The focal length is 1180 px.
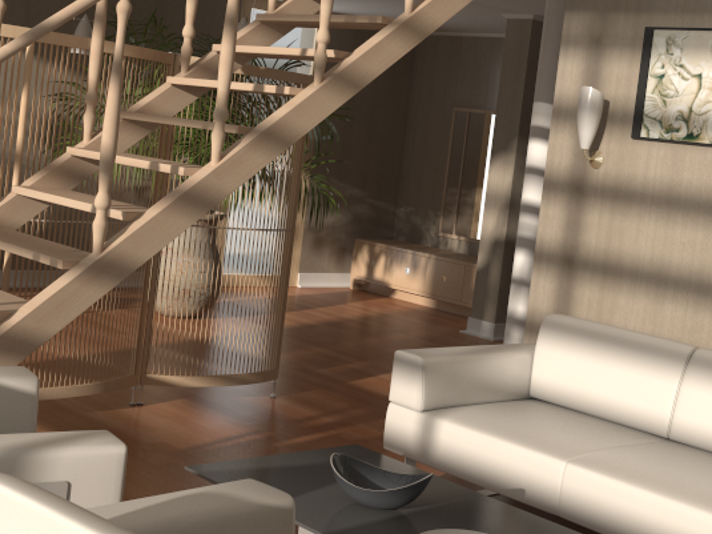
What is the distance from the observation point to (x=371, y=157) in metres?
10.8

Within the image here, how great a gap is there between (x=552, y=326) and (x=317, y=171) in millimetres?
5786

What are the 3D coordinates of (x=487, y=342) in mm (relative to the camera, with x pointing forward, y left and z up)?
(8531, -955, -549)

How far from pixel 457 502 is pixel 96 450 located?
1.22 meters

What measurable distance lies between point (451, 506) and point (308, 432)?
78.0 inches

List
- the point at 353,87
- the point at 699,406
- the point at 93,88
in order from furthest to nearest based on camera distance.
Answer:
the point at 93,88, the point at 353,87, the point at 699,406

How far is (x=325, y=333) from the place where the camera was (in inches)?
323

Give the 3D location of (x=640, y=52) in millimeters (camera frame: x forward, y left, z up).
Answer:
(5027, -1241, 935)

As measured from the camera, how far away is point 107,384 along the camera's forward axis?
5440 millimetres

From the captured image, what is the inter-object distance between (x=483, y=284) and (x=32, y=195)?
4.70 meters

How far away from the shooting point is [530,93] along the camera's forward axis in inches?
337

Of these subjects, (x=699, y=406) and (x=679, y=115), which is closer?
(x=699, y=406)

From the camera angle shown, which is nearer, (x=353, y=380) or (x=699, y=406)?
(x=699, y=406)

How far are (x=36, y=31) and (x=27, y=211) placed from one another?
1225 mm

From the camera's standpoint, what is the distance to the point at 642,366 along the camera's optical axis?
445 cm

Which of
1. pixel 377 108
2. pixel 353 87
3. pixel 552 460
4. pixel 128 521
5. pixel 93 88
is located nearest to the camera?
pixel 128 521

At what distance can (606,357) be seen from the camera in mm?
4582

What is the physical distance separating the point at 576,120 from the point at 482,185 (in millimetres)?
4947

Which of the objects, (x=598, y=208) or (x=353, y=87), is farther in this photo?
(x=598, y=208)

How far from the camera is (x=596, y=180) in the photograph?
520 centimetres

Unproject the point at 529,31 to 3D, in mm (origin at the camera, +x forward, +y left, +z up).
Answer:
(8470, -1259, 1719)

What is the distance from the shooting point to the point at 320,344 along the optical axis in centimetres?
777

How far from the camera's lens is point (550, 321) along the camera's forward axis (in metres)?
4.85
